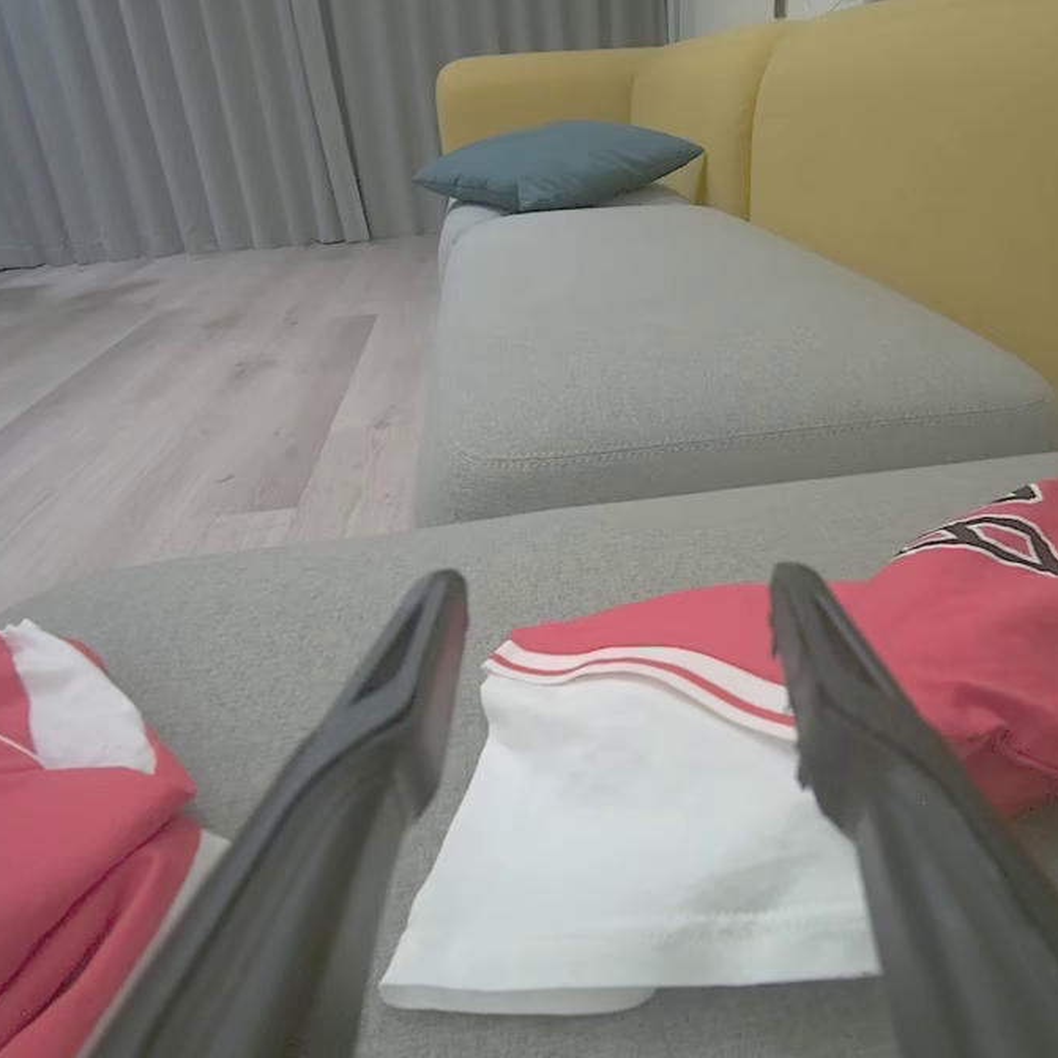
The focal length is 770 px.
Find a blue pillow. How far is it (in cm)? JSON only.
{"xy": [560, 164], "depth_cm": 156.2}
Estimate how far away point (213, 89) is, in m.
3.105
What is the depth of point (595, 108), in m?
2.551
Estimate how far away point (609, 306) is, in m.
0.809
